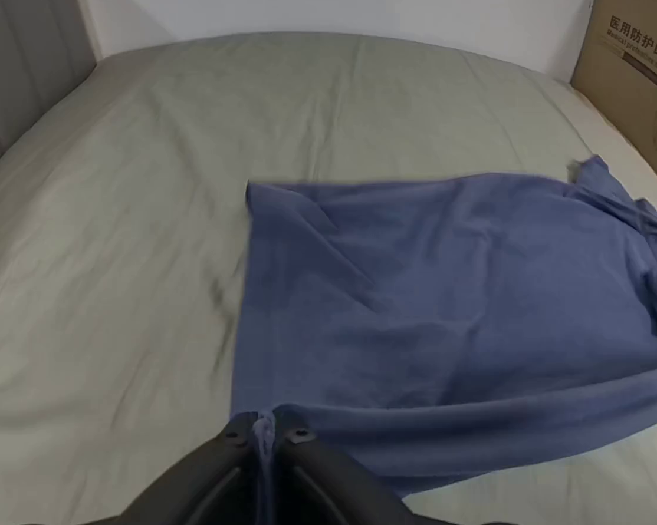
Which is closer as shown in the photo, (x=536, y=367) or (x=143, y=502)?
(x=143, y=502)

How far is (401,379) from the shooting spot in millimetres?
212

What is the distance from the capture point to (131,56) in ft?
2.22

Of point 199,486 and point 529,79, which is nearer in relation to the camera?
point 199,486

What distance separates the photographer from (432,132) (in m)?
0.44

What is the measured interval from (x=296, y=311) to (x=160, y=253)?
0.14m

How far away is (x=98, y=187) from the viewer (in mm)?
319

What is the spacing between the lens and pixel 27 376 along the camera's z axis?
0.18 meters

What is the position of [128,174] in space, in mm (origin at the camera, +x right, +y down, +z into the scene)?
(-229, -107, 336)

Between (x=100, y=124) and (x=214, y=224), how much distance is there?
0.34 metres

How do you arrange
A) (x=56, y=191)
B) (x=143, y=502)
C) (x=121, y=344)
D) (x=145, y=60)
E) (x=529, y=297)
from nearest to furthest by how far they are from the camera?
(x=143, y=502) < (x=121, y=344) < (x=529, y=297) < (x=56, y=191) < (x=145, y=60)

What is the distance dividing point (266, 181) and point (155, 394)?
230mm

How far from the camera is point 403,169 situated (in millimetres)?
373

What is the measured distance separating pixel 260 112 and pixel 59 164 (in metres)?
0.30

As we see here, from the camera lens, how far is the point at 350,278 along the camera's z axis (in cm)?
26.1

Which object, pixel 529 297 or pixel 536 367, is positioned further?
pixel 529 297

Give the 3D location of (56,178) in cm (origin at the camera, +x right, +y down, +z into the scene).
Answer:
(-34.8, -11.8, 33.1)

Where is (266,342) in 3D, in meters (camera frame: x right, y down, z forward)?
(-0.042, 0.056, 0.225)

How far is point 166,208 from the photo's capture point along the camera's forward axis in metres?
0.30

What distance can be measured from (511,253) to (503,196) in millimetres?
83

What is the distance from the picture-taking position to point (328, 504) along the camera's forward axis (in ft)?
0.21

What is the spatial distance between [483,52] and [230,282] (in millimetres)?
1034

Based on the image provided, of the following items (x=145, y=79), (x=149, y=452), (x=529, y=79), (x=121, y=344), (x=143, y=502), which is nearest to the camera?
(x=143, y=502)
